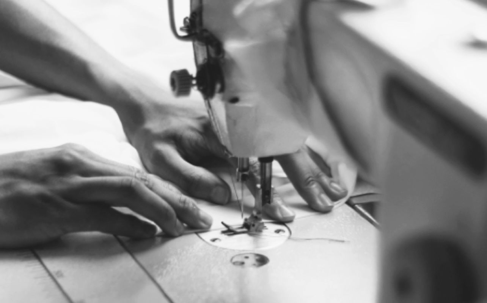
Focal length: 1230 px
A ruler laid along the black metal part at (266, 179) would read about 0.030 m.
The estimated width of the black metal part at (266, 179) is 0.007 m.
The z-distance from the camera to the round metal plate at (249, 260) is 0.801 m.
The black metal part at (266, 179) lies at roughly 0.801 m from the camera.
